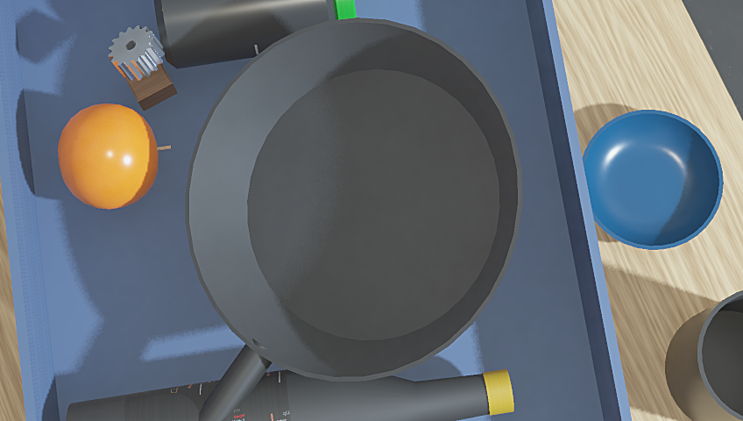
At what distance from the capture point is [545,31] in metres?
0.99

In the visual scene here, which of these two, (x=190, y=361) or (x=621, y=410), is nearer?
(x=621, y=410)

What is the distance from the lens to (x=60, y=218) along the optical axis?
1.03 meters

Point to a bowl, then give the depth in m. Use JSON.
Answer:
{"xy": [653, 179], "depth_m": 1.032}

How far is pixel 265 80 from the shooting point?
95.9cm

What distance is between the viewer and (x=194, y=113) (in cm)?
104.5

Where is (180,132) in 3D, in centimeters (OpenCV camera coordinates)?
(-14.4, -5.9, 104.2)

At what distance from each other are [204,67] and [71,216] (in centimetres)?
14.9

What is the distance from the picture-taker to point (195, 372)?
1.01 meters

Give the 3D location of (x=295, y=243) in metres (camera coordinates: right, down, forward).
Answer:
(-0.053, 0.023, 0.968)

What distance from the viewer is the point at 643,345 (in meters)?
1.01

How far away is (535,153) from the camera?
3.404ft

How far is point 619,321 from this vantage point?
39.98 inches

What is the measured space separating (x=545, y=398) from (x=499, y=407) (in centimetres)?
6.1

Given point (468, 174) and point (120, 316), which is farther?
point (120, 316)

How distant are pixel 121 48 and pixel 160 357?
0.22 m

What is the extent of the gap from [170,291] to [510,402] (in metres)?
0.26

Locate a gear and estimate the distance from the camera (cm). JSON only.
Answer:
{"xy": [136, 53], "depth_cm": 97.9}

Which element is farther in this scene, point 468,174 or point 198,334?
point 198,334
